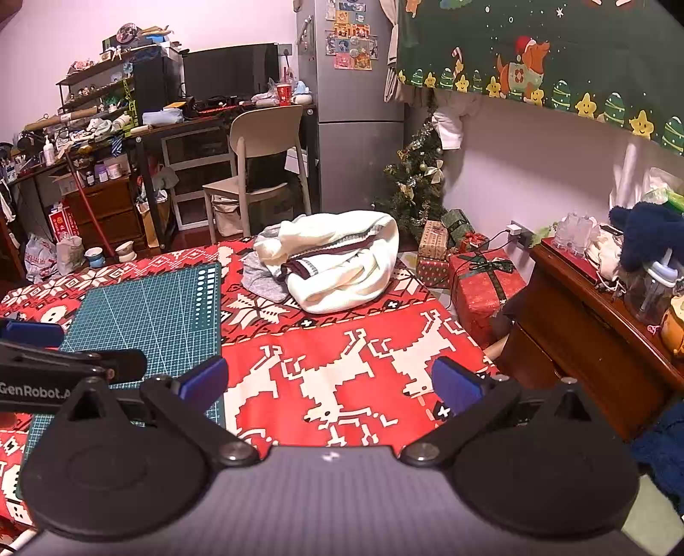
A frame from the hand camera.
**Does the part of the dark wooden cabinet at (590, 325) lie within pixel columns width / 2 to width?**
yes

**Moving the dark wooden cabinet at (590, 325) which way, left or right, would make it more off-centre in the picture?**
right

